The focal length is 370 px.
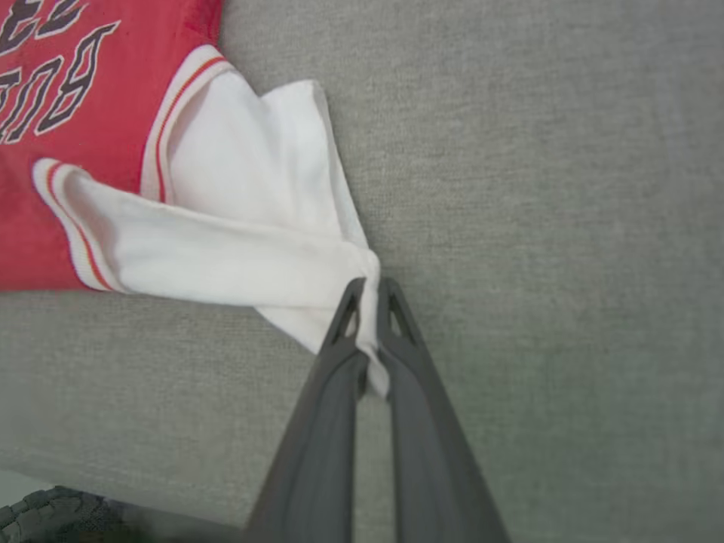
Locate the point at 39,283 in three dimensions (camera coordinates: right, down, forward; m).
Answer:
(-0.147, 0.006, 0.164)

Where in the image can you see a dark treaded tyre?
[37, 513]

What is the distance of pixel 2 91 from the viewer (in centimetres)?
19.9

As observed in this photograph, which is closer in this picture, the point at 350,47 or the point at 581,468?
the point at 581,468

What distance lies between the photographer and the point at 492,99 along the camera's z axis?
127mm

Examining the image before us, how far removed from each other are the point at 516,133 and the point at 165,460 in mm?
175

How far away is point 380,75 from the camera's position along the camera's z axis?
140mm

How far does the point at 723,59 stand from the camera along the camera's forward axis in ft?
0.36

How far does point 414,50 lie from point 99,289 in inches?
6.35

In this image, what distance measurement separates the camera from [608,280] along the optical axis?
10.7 cm

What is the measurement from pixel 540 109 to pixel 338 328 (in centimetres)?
10.1

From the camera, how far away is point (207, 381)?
0.451 ft

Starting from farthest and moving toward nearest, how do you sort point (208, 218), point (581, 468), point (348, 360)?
point (208, 218) → point (581, 468) → point (348, 360)

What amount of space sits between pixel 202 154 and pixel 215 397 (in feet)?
0.31

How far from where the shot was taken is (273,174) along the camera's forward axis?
13.4 centimetres

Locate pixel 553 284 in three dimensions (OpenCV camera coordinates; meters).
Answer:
(0.059, 0.004, 0.111)

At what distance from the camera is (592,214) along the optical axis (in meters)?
0.11

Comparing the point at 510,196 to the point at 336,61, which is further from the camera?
the point at 336,61
